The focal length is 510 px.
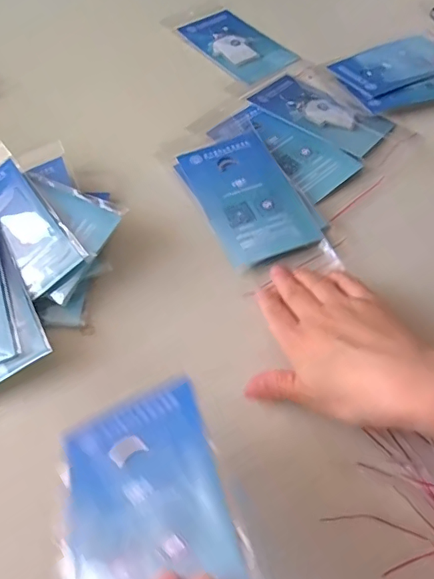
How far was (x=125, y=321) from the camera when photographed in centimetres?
38.9

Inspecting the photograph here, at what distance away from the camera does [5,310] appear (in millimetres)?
373

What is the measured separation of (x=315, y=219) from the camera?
43.4cm

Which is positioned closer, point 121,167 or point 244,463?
point 244,463

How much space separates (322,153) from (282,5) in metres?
0.363

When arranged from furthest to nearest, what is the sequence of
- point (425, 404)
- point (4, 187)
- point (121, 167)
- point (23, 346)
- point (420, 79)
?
point (420, 79)
point (121, 167)
point (4, 187)
point (23, 346)
point (425, 404)

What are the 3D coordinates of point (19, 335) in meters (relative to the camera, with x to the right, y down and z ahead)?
(-0.139, 0.032, 0.362)

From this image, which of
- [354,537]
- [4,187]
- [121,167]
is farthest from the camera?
[121,167]

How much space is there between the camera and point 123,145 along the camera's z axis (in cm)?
50.4

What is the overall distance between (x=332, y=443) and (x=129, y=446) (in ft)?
0.461

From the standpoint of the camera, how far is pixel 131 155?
0.497 metres

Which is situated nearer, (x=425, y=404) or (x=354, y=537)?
(x=425, y=404)

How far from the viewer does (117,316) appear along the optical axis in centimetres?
39.2

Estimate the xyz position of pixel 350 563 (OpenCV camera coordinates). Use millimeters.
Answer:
(78, 161, 310)

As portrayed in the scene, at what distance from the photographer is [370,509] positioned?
1.055 ft

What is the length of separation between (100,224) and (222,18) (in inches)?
14.60

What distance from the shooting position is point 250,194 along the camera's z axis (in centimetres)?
44.5

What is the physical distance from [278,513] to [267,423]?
0.179 ft

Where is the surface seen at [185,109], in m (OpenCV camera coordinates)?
(-0.033, -0.189, 0.532)

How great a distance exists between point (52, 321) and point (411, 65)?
462 mm

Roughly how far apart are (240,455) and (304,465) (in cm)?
4.2

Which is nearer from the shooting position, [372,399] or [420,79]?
[372,399]

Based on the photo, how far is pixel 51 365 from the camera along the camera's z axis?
1.227 ft
